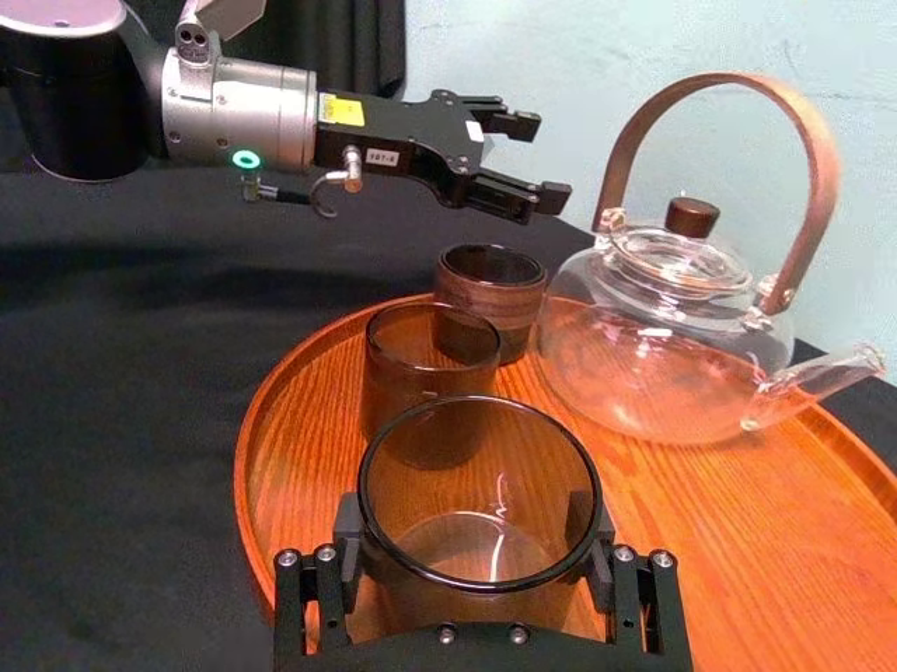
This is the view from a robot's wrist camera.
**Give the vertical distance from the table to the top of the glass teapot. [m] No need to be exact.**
0.16 m.

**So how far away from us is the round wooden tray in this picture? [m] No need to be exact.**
0.26 m.

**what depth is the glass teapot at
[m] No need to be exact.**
0.29 m.

